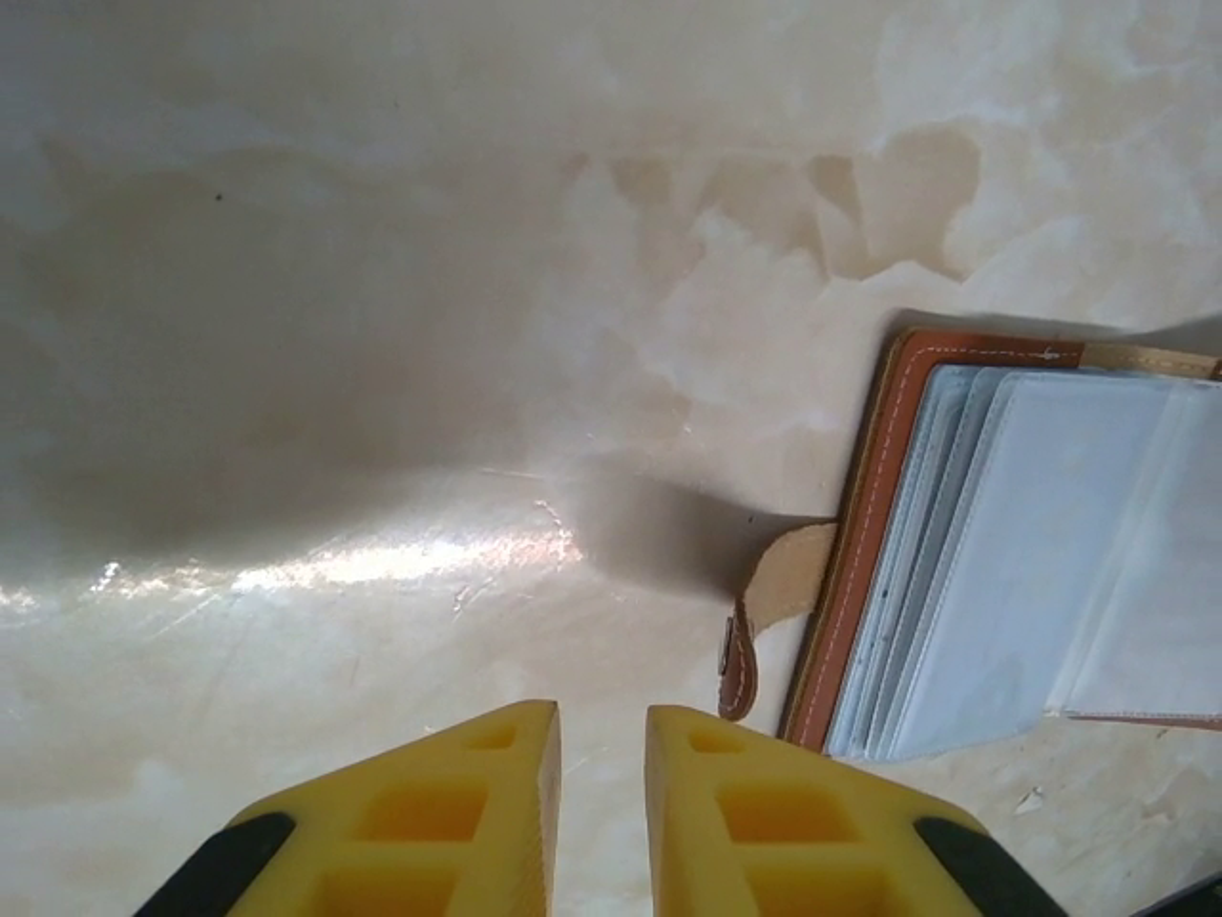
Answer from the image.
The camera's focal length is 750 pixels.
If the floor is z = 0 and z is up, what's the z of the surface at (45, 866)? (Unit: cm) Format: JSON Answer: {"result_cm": 0.0}
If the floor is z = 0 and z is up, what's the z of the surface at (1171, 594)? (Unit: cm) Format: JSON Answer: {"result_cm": 1.8}
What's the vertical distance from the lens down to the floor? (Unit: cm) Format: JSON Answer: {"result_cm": 10.7}
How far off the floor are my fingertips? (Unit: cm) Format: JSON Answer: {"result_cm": 4.1}
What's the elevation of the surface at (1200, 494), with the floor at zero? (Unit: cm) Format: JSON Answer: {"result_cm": 1.6}
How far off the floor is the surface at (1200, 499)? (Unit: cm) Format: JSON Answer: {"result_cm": 1.6}
